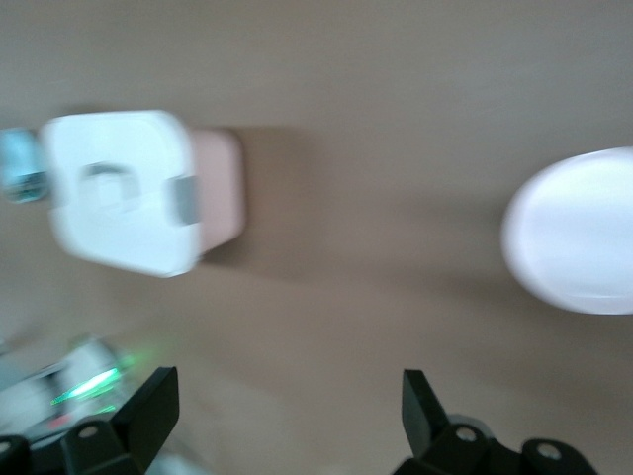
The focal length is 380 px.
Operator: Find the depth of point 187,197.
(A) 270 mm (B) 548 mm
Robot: B
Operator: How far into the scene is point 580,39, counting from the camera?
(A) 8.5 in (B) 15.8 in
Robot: B
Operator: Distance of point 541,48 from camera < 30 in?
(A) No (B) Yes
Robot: B
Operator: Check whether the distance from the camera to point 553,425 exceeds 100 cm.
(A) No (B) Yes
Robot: A
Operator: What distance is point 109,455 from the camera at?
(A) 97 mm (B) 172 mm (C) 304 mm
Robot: A
